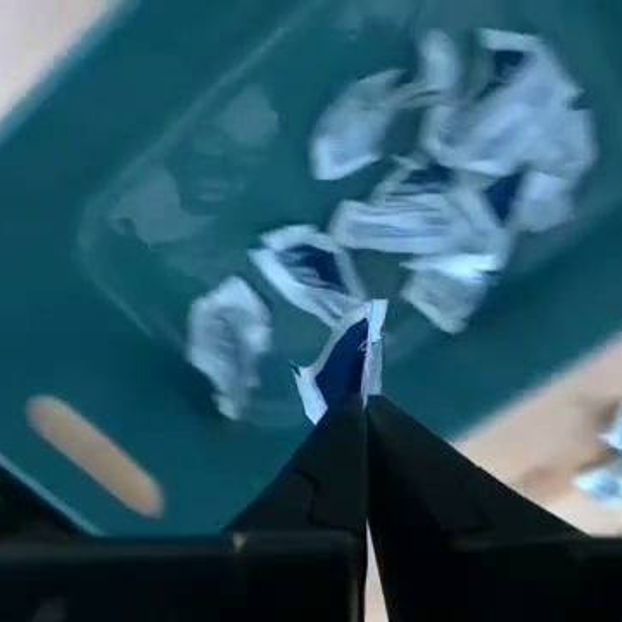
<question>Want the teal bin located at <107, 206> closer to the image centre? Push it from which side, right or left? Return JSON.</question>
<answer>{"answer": "left"}</answer>
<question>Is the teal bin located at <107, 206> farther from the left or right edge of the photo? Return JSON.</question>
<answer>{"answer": "right"}</answer>
